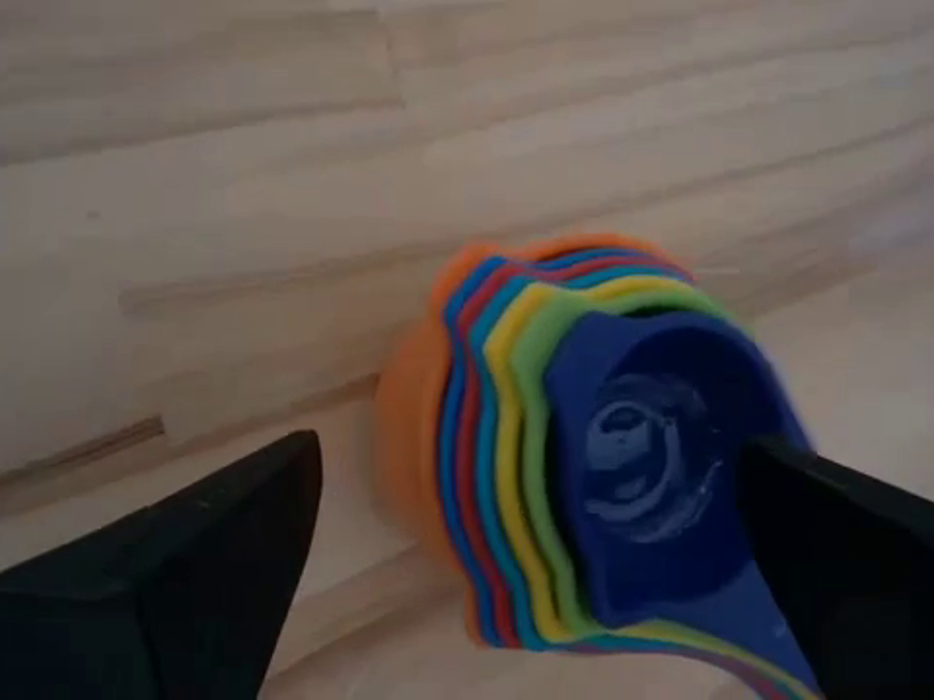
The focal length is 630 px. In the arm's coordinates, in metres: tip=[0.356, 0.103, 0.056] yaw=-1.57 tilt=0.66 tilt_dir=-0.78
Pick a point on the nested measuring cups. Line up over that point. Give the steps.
Nested measuring cups: pixel (602, 467)
Where the gripper would land: (537, 466)
Offset right in the image: about 0.018 m
Offset up in the image: about -0.001 m
Image right, in the arm's axes = (cos(yaw), sin(yaw)) = (cos(-1.57), sin(-1.57)) = (0.001, -1.000)
Image up, in the arm's axes = (-sin(yaw), cos(yaw)) = (1.000, 0.001)
Move = offset right * image right + offset up * image up = 0.018 * (0.001, -1.000) + (-0.001) * (1.000, 0.001) = (-0.001, -0.018) m
New position = tip + move = (0.356, 0.103) + (-0.001, -0.018) = (0.355, 0.085) m
Distance to move = sqrt((-0.001)^2 + (-0.018)^2) = 0.018 m
Lined up before the move (within 0.02 m)? 0.018 < 0.02, so yes
